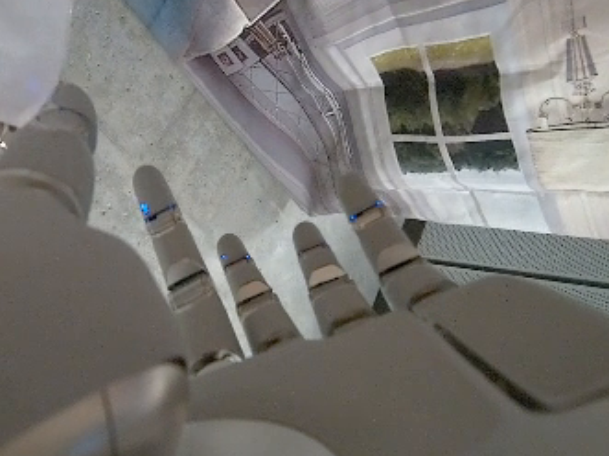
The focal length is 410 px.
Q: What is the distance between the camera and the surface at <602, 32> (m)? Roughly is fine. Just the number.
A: 0.46
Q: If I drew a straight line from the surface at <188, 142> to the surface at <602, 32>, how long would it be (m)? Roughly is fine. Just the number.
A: 0.67
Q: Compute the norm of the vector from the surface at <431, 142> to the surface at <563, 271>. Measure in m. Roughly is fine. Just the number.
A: 0.96
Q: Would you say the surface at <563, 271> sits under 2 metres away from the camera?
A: Yes
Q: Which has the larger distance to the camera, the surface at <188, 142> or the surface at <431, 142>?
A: surface at <188, 142>
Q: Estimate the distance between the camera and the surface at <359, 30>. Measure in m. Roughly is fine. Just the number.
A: 0.60
